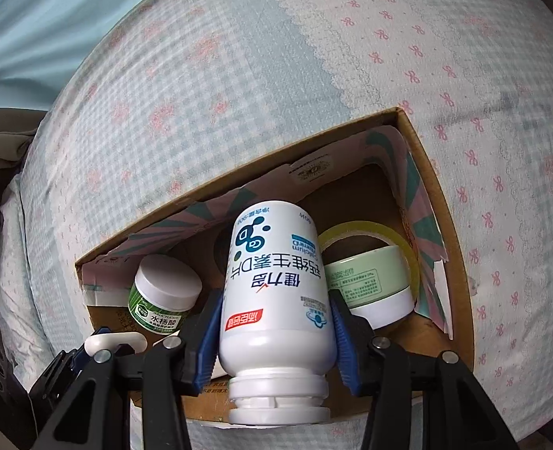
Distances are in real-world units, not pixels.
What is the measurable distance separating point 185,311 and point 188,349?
156 mm

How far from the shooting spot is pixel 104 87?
308 mm

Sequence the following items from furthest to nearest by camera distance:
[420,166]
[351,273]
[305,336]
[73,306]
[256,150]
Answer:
[73,306]
[256,150]
[351,273]
[420,166]
[305,336]

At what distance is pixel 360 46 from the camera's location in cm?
18.9

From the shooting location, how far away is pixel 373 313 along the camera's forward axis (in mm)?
121

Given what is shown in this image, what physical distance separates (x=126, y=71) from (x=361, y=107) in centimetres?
37.0

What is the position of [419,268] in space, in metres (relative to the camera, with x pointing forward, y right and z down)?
(0.166, 0.113, 0.033)

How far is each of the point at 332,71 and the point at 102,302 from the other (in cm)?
33.7

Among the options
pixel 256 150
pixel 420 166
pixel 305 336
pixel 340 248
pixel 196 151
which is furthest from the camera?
pixel 196 151

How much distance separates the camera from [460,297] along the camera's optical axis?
9.9 cm

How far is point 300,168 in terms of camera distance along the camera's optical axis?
144 mm

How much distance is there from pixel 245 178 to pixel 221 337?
0.085 meters

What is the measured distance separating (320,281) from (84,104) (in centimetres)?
53.9

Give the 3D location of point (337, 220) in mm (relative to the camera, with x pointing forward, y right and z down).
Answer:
(204, 52, -4)

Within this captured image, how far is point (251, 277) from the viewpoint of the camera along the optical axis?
3.75 inches

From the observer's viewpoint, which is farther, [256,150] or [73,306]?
[73,306]

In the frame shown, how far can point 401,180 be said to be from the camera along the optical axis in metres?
0.145

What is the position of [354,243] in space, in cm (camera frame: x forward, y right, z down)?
(17.1, 5.7, 1.3)

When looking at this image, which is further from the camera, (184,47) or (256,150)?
(184,47)

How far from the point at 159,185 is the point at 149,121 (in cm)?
9.5

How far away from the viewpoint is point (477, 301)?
168 millimetres

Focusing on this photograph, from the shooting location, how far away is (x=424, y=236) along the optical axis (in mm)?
135
